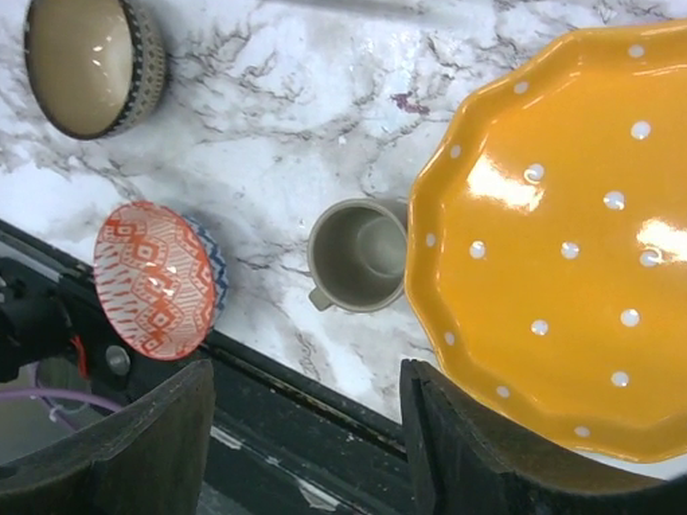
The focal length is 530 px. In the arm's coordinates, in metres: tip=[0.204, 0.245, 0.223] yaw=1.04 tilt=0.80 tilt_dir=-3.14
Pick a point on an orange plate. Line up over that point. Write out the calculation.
Orange plate: pixel (581, 268)
Going straight down, the gripper lands at: (452, 288)
Error right in the picture ≈ 0.061 m
Error up in the picture ≈ 0.014 m
Picture right, in the arm's axes = (cos(yaw), sin(yaw)) = (cos(1.04), sin(1.04)) = (0.506, 0.862)
Picture up, in the arm's axes = (-sin(yaw), cos(yaw)) = (-0.862, 0.506)
Move = error right × picture right + error up × picture up = 0.061 × (0.506, 0.862) + 0.014 × (-0.862, 0.506) = (0.019, 0.060) m
Goal = tip + move = (0.204, 0.245) + (0.019, 0.060) = (0.223, 0.305) m
Length of the move = √(0.019² + 0.060²) = 0.063 m
Lined up to begin with (within 0.02 m)? 0.063 ≥ 0.02, so no
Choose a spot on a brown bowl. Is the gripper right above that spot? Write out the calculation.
Brown bowl: pixel (93, 47)
Going straight down, the gripper lands at: (452, 288)
Error right in the picture ≈ -0.288 m
Error up in the picture ≈ 0.165 m
Picture right, in the arm's axes = (cos(yaw), sin(yaw)) = (cos(1.04), sin(1.04)) = (0.506, 0.862)
Picture up, in the arm's axes = (-sin(yaw), cos(yaw)) = (-0.862, 0.506)
Move = error right × picture right + error up × picture up = -0.288 × (0.506, 0.862) + 0.165 × (-0.862, 0.506) = (-0.288, -0.165) m
Goal = tip + move = (0.204, 0.245) + (-0.288, -0.165) = (-0.084, 0.080) m
Length of the move = √((-0.288)² + (-0.165)²) = 0.332 m
Lined up (within 0.02 m)? 0.332 ≥ 0.02, so no
